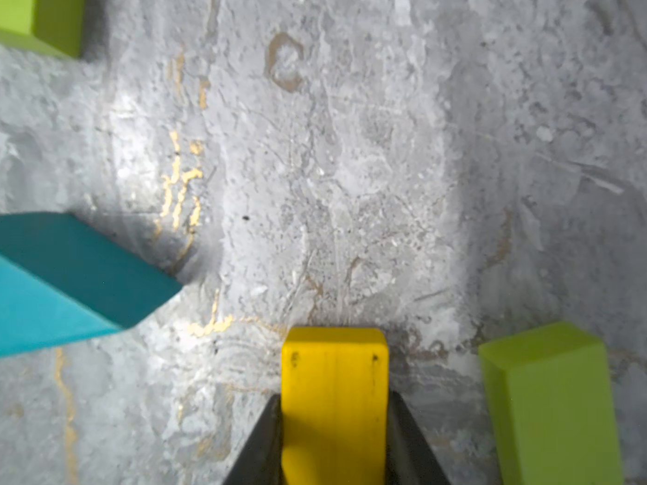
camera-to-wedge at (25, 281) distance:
67 mm.
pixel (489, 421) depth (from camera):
104 mm.
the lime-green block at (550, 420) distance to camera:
87 mm.
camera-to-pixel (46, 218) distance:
82 mm.
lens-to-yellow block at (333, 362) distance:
81 mm.
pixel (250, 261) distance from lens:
92 mm.
